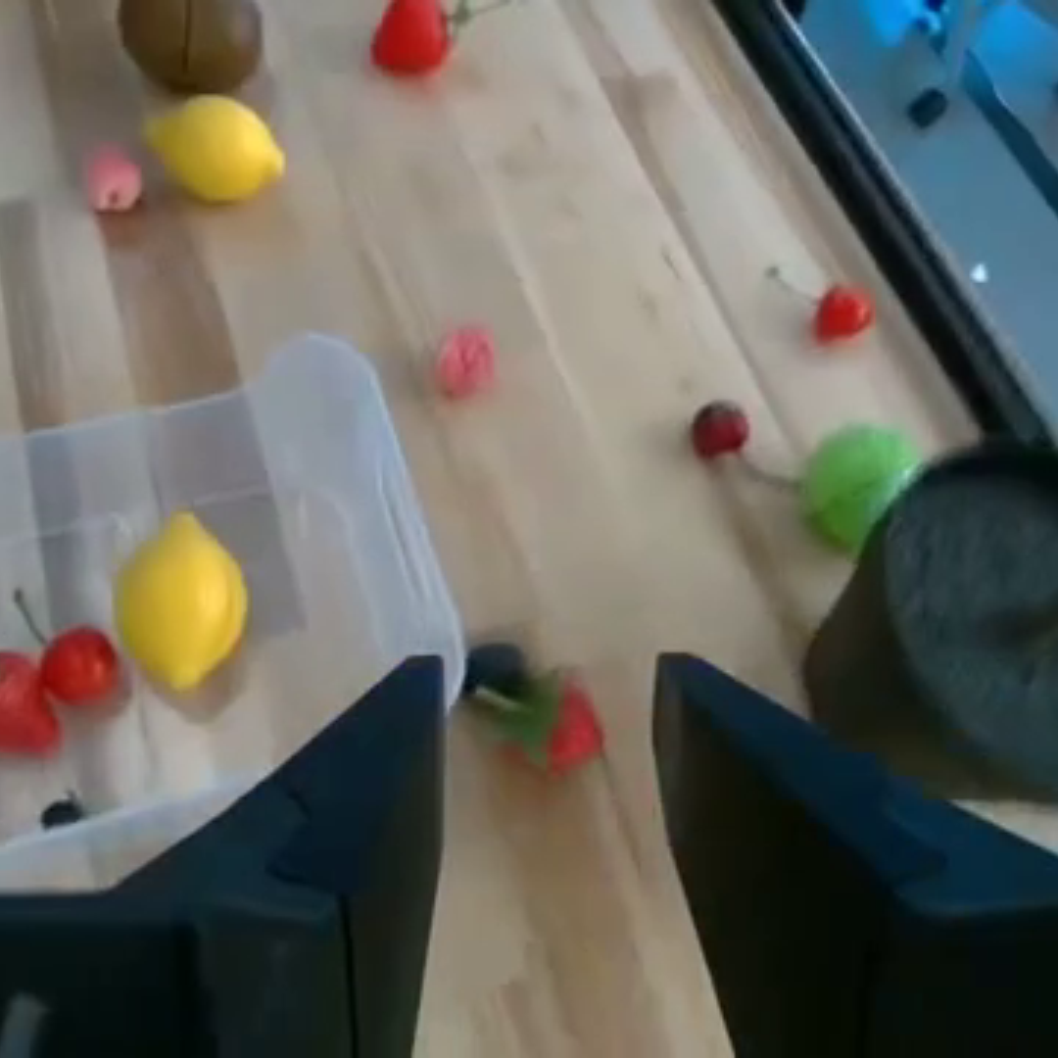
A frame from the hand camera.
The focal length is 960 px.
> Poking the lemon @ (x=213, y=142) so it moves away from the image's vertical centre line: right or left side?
right
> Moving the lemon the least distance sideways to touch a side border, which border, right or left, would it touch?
left
